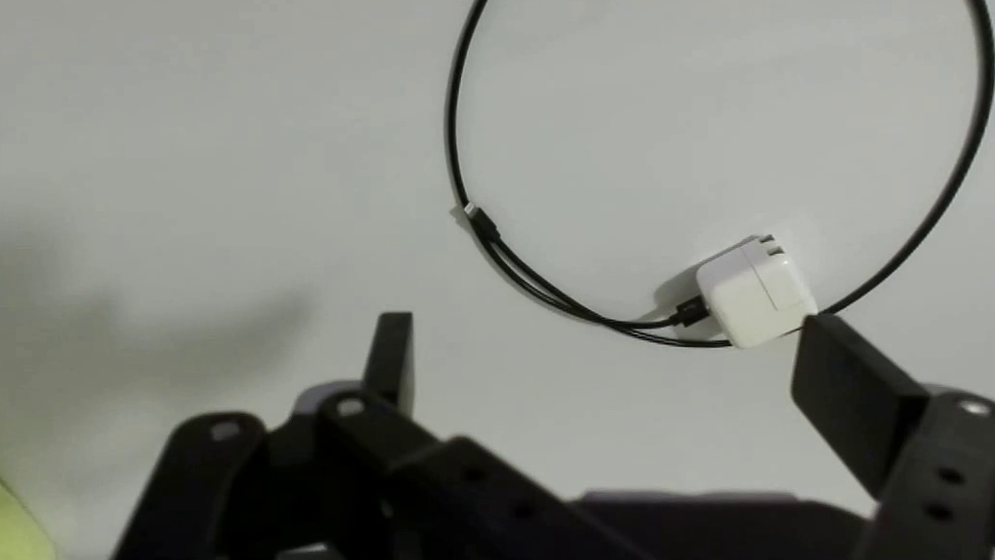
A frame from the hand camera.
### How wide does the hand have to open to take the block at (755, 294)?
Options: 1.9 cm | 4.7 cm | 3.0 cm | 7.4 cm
4.7 cm

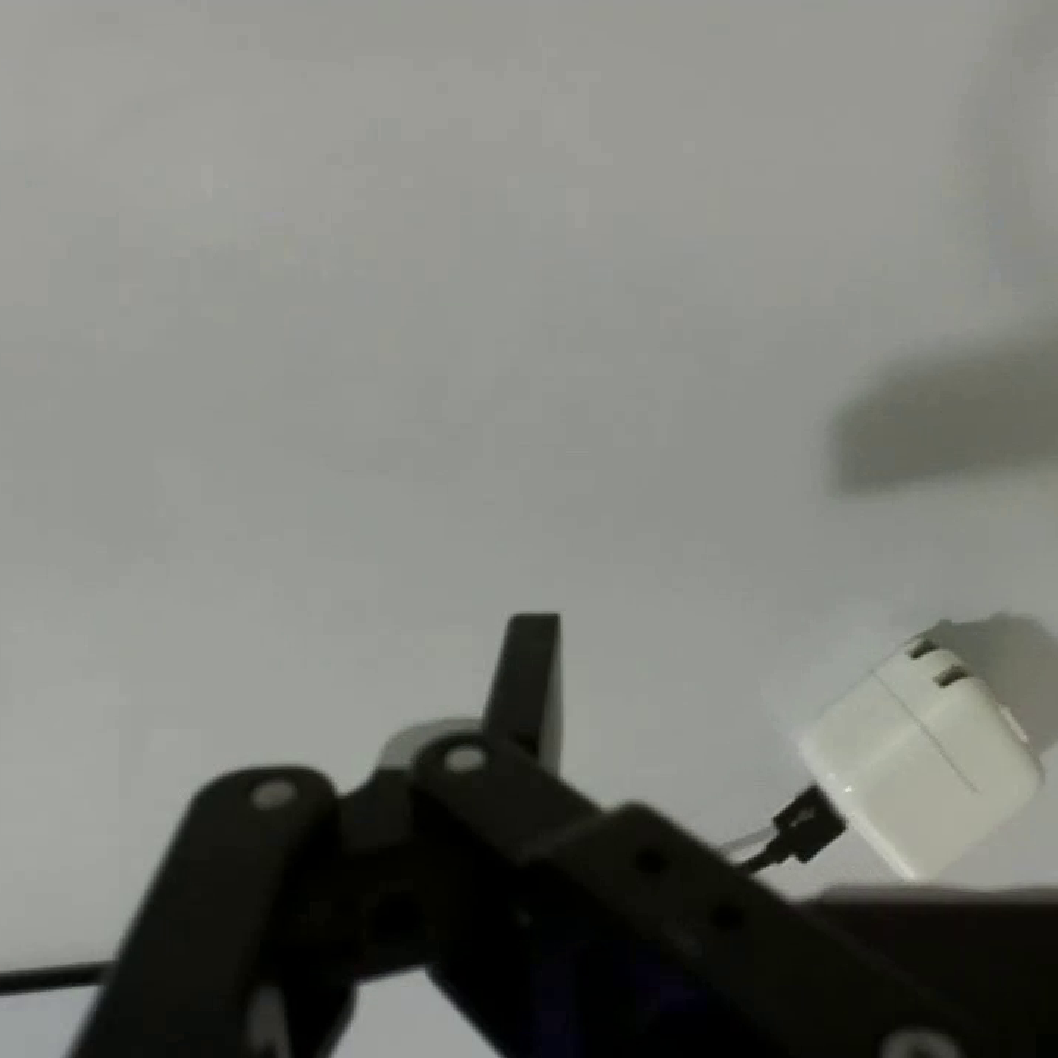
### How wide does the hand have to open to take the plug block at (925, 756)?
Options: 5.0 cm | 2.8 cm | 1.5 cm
5.0 cm

